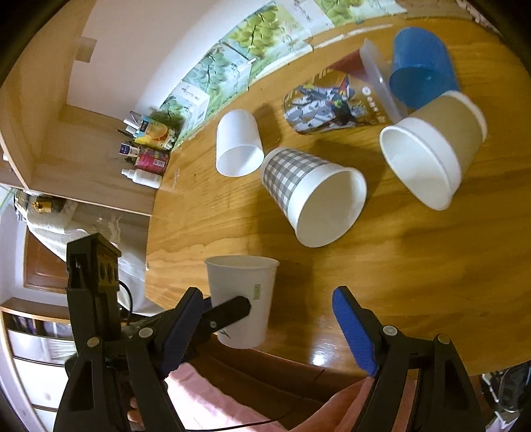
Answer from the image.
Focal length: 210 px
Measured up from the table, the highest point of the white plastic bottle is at 112 millimeters.
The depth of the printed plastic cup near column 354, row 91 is 120 millimeters.
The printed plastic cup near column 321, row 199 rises 69 millimeters from the table.
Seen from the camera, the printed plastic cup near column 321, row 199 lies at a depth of 145 millimeters.
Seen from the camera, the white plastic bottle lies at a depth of 502 millimeters.
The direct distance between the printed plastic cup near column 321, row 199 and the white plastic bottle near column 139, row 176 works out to 573 millimeters.
